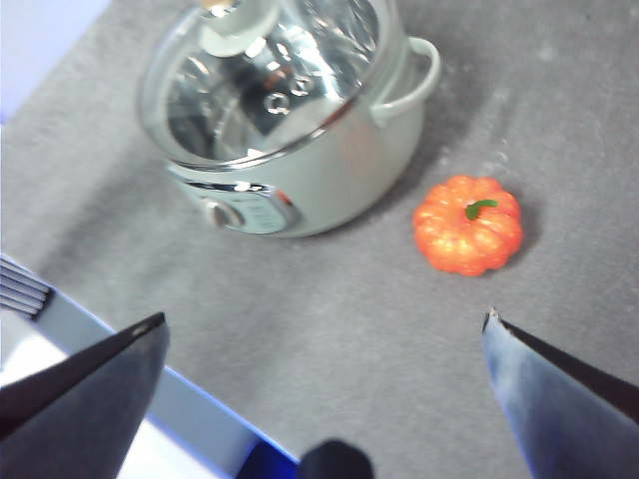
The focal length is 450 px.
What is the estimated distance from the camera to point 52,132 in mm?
697

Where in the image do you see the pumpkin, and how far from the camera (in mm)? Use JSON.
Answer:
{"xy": [466, 223], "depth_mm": 341}

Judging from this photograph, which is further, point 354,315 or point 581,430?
point 354,315

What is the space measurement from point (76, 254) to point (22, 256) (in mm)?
96

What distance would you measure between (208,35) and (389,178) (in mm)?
190

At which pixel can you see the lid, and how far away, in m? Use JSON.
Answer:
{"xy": [265, 74], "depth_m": 0.484}

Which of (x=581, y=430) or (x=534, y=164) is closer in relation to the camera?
(x=581, y=430)

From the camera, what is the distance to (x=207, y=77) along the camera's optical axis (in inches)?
18.59

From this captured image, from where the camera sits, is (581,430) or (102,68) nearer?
(581,430)

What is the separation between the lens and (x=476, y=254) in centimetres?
33.6

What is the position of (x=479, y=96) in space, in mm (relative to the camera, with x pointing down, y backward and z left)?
(-141, -449, -151)

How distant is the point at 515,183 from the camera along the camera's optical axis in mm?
396

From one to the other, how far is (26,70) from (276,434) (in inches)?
30.57

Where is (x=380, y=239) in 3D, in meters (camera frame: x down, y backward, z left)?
(0.001, -0.419, -0.050)

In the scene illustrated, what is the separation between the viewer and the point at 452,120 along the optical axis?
44.9cm

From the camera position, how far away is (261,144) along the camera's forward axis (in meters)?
0.491

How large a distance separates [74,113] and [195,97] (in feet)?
1.143

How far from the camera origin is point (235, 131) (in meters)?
0.495

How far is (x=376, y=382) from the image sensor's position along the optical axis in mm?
361

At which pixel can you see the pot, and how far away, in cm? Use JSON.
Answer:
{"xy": [310, 170], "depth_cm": 33.9}
